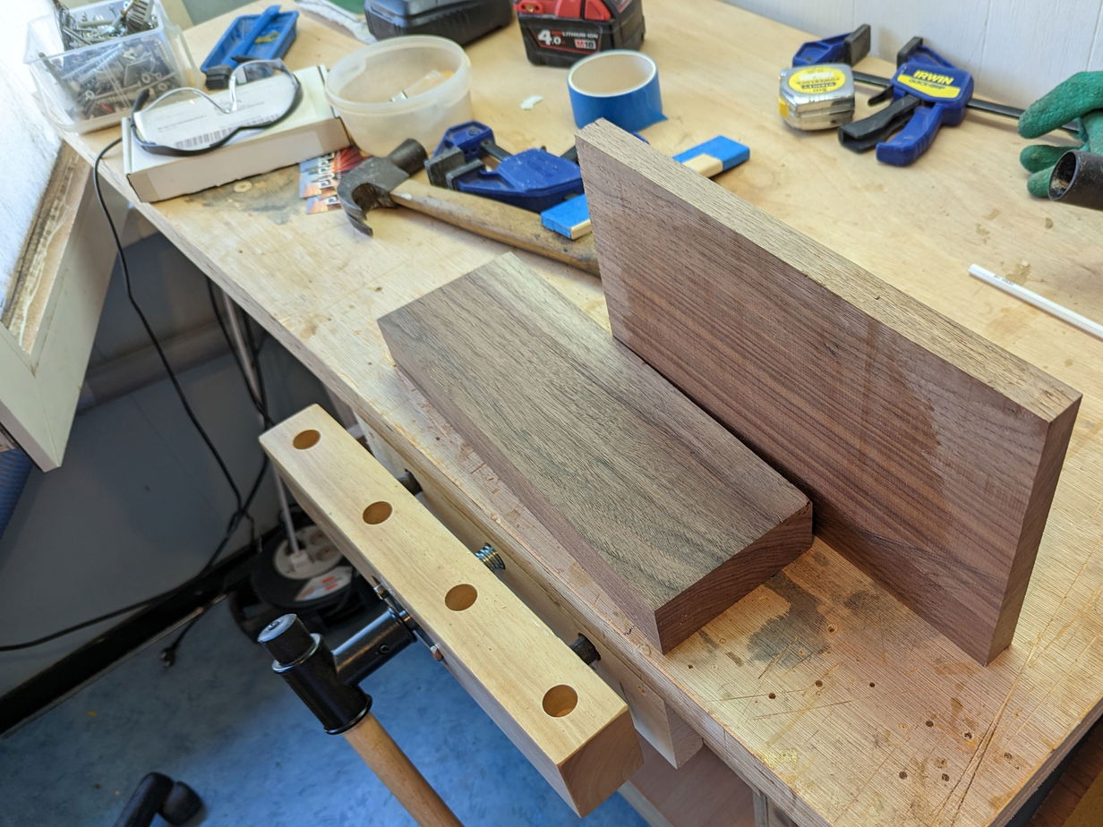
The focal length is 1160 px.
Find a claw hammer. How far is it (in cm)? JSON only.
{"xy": [451, 207], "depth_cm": 107.5}
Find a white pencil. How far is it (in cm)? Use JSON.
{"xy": [1072, 317], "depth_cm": 92.3}
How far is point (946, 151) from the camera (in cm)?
111.2
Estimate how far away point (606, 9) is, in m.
1.239
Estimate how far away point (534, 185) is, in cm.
106.5
